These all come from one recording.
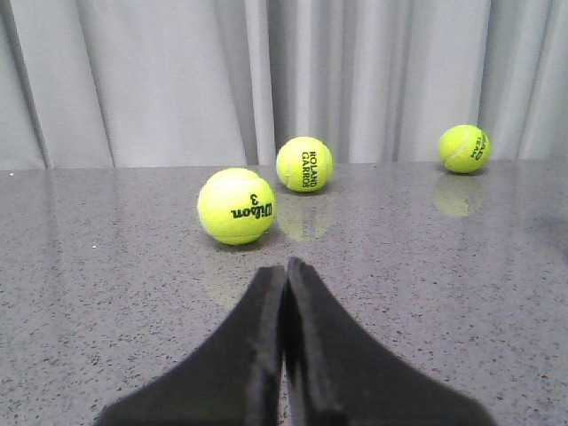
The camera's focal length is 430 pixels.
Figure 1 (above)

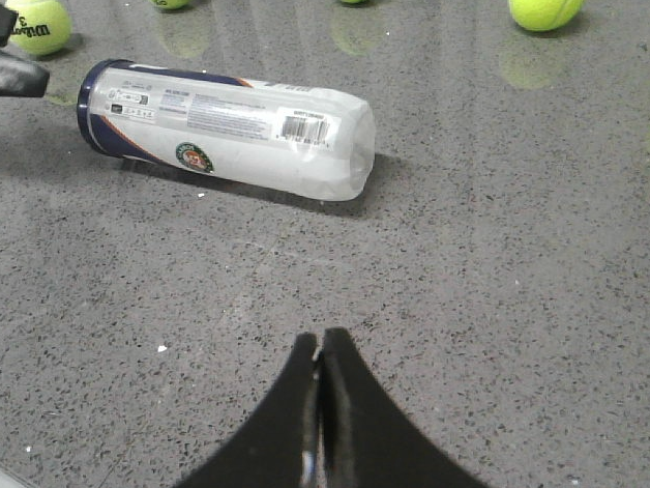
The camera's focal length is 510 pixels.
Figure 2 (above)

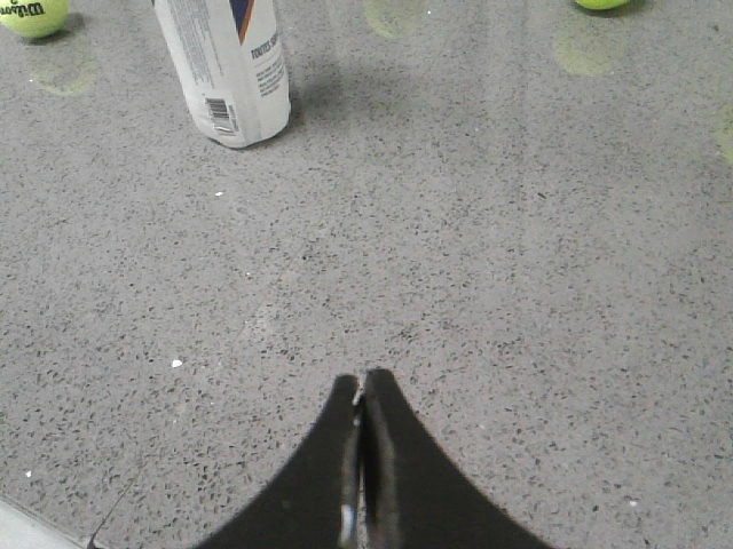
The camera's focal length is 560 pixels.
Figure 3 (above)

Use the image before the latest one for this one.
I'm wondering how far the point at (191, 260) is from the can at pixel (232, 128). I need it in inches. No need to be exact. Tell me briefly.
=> I'd say 4 inches.
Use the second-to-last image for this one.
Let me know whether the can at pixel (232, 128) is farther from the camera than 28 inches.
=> Nope
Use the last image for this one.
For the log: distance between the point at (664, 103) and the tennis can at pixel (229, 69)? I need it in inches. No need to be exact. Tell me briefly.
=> Looks like 12 inches.
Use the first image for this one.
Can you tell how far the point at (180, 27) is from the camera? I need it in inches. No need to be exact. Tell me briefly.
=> Estimated at 23 inches.
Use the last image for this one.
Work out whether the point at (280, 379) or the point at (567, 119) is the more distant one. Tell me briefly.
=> The point at (567, 119) is further away.
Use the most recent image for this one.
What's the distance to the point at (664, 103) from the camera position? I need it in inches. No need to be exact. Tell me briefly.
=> 16 inches or so.
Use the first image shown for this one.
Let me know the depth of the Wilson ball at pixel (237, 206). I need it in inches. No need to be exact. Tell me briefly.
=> The Wilson ball at pixel (237, 206) sits about 14 inches away.
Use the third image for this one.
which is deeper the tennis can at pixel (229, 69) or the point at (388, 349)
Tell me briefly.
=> It's the tennis can at pixel (229, 69).
